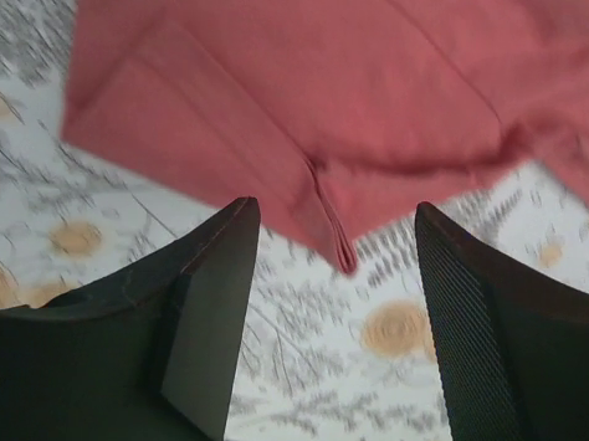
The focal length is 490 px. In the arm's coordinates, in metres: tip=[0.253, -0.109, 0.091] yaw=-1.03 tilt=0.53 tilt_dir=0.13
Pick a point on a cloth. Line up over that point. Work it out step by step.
Cloth: pixel (337, 36)
Spot straight below the gripper: (297, 132)
Error right in the image ≈ 0.017 m
Error up in the image ≈ 0.041 m
Image right, in the arm's axes = (cos(yaw), sin(yaw)) = (cos(-1.03), sin(-1.03)) = (0.515, -0.857)
Image up, in the arm's axes = (-sin(yaw), cos(yaw)) = (0.857, 0.515)
Move = error right × image right + error up × image up = 0.017 × (0.515, -0.857) + 0.041 × (0.857, 0.515) = (0.044, 0.007) m
New position = tip + move = (0.253, -0.109) + (0.044, 0.007) = (0.297, -0.102) m
Length of the move = √(0.044² + 0.007²) = 0.045 m
Lined up already (within 0.02 m)? 0.045 ≥ 0.02, so no
